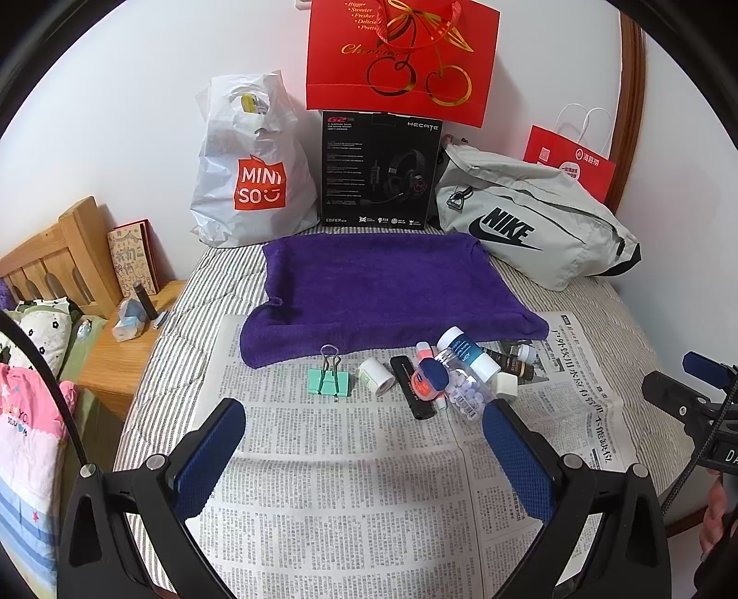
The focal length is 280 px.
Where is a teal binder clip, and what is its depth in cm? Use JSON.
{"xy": [321, 381], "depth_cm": 28.8}
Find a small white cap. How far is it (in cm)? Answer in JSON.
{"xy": [455, 331], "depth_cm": 31.8}
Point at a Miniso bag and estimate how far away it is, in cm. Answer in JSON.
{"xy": [254, 190], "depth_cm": 39.4}
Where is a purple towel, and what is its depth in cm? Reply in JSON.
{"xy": [354, 292], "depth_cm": 40.3}
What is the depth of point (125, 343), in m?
0.509
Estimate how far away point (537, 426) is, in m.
0.259
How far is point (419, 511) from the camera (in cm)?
20.2
